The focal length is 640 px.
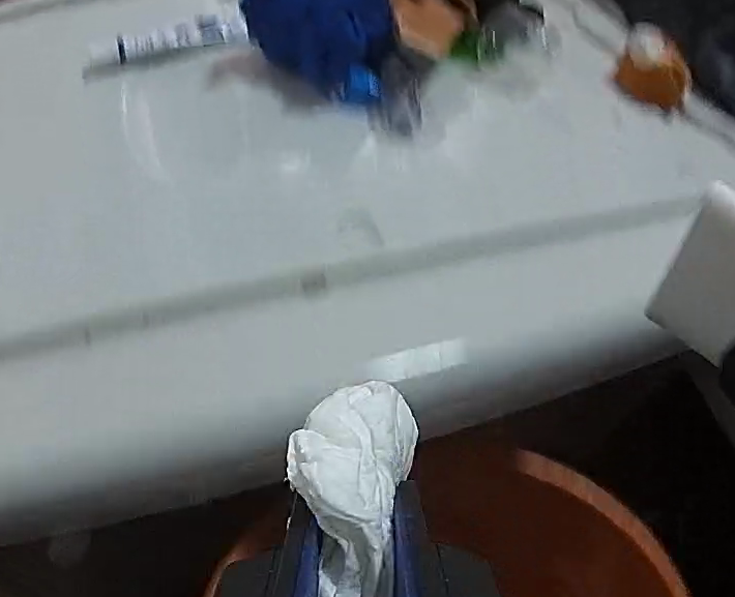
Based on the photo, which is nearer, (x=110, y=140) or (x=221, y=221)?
(x=221, y=221)

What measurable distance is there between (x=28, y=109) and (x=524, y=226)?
299 mm

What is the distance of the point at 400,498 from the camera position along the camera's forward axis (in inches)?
4.32

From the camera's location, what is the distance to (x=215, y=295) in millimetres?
257

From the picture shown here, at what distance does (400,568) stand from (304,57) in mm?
323

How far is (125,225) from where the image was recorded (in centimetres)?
28.0

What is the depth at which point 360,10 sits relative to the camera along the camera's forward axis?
1.125 ft

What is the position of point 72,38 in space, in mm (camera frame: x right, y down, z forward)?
(-215, -196, 407)

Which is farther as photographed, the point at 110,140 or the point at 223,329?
the point at 110,140

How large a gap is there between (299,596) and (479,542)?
0.299m

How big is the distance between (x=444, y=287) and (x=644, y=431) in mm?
403

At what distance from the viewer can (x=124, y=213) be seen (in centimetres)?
28.5

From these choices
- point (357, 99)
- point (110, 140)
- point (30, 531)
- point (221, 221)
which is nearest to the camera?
point (30, 531)

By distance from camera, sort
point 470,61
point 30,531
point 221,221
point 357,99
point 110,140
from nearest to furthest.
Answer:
1. point 30,531
2. point 221,221
3. point 110,140
4. point 357,99
5. point 470,61

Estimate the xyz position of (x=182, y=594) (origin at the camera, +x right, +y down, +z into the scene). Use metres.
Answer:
(-0.160, 0.252, 0.489)

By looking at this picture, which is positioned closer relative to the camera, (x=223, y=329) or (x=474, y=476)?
(x=223, y=329)

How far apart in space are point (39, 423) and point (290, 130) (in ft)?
0.681

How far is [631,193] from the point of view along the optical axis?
1.123 ft

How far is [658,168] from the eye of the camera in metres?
0.366

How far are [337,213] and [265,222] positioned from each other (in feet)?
0.113

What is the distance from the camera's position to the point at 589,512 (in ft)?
0.974

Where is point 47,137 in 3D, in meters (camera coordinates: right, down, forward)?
(-0.181, -0.096, 0.323)

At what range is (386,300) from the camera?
26.6 cm
